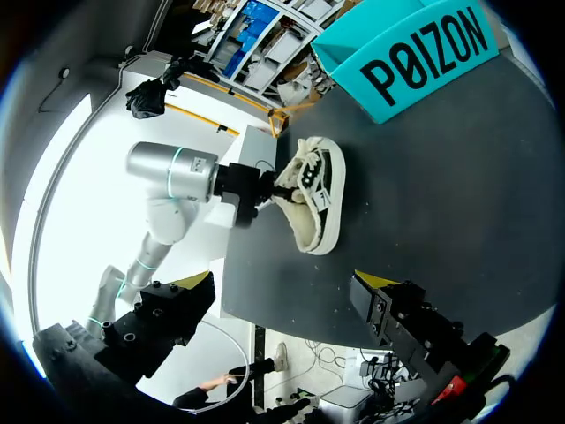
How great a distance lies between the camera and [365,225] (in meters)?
0.299

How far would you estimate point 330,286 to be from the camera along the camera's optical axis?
32.0 cm

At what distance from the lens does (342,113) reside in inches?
17.05

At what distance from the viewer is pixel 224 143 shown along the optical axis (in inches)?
78.19

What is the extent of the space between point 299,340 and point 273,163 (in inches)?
52.36

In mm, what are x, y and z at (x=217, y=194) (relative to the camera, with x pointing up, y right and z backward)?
(28, -123, -332)

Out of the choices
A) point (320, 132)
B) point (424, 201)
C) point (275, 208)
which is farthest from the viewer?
point (275, 208)

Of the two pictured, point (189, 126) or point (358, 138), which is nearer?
point (358, 138)

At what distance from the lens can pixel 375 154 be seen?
1.042 feet

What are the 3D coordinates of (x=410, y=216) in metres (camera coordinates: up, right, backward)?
(-0.011, 0.190, -0.234)

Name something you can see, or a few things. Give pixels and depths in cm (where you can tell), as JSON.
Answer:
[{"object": "shoe", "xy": [316, 199], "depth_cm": 32.2}, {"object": "open shoebox", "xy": [416, 62]}]

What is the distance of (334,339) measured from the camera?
268 mm

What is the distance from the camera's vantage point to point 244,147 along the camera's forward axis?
0.599 m

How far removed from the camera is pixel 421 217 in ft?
0.715

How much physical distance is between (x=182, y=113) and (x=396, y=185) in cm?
228.3

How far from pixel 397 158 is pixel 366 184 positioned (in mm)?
77

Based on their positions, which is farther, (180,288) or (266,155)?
(266,155)

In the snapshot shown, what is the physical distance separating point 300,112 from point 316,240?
7.125 feet
